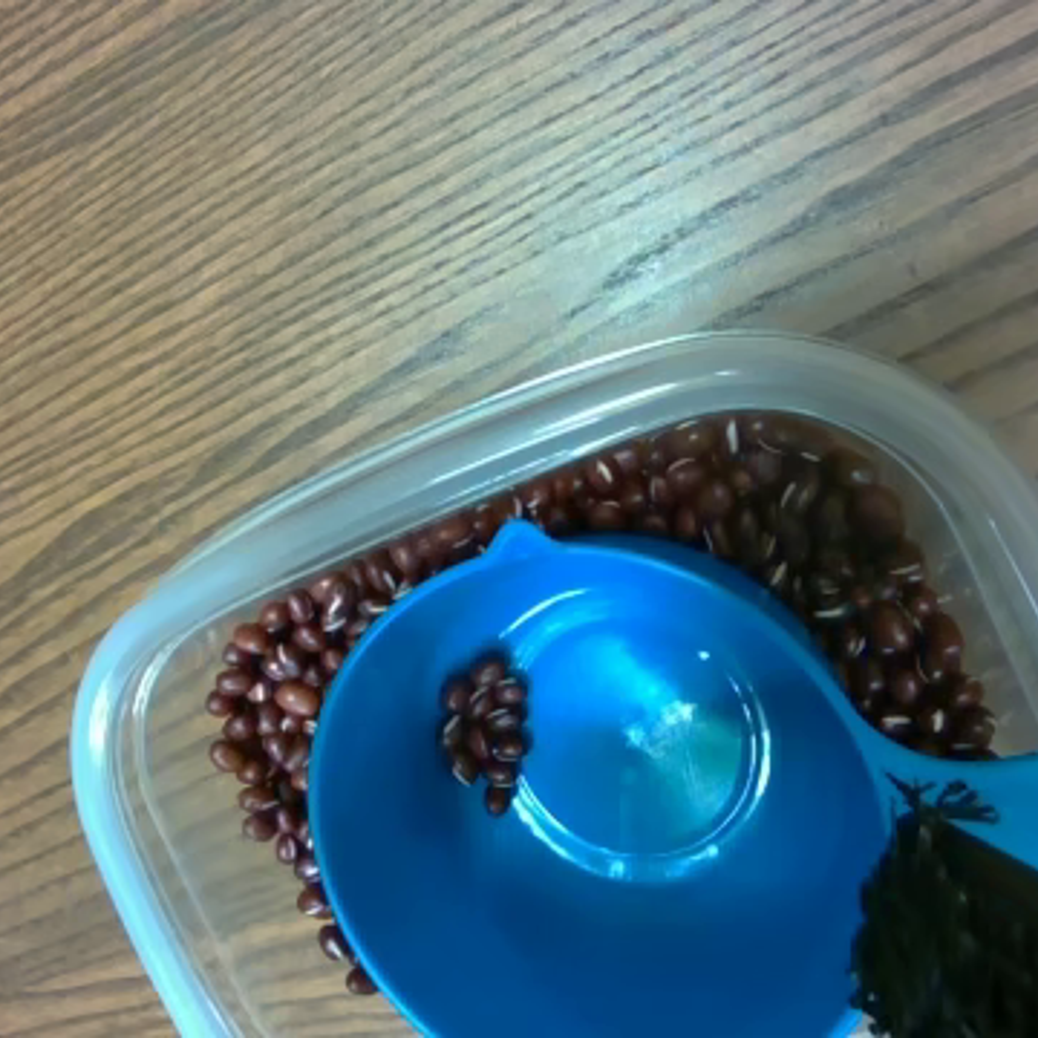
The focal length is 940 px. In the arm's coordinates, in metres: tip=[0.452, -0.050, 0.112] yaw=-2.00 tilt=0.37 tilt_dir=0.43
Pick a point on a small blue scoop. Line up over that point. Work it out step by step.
Small blue scoop: pixel (638, 909)
Going straight down, the gripper lands at: (558, 619)
Offset right in the image ≈ 0.018 m
Offset up in the image ≈ -0.051 m
Image right, in the arm's axes = (cos(yaw), sin(yaw)) = (cos(-2.00), sin(-2.00)) = (-0.416, -0.909)
Image up, in the arm's axes = (-sin(yaw), cos(yaw)) = (0.909, -0.416)
Move = offset right · image right + offset up · image up = 0.018 · (-0.416, -0.909) + (-0.051) · (0.909, -0.416) = (-0.054, 0.005) m
New position = tip + move = (0.452, -0.050) + (-0.054, 0.005) = (0.398, -0.045) m
Distance to move = √((-0.054)² + 0.005²) = 0.054 m
Lined up to begin with (within 0.02 m)? 0.054 ≥ 0.02, so no
